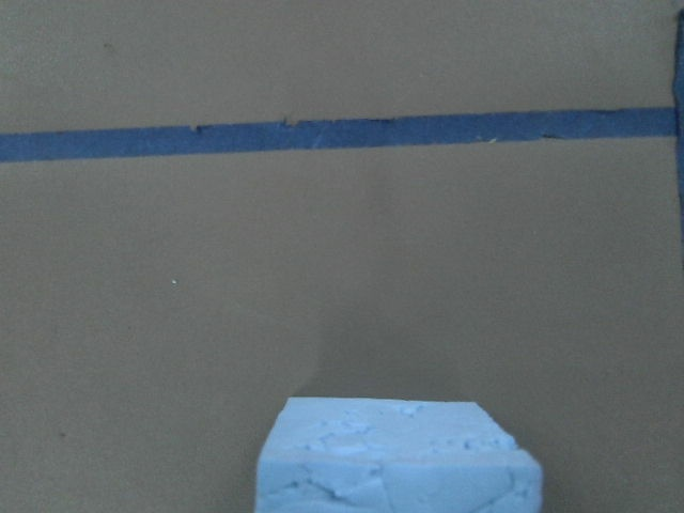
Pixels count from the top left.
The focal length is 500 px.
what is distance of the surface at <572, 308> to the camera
Around 16.8cm.
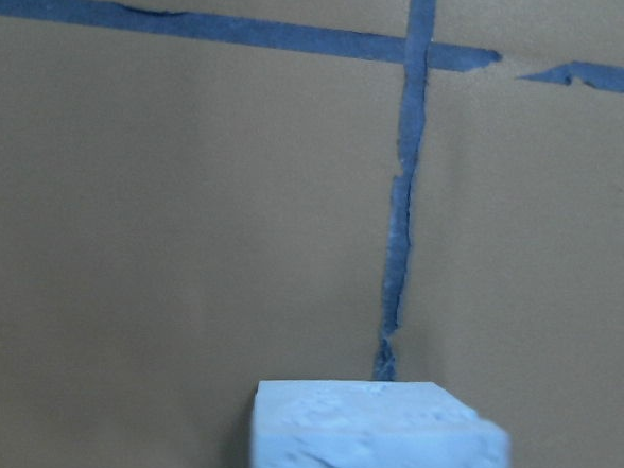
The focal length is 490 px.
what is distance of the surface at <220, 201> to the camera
Around 18.3cm.
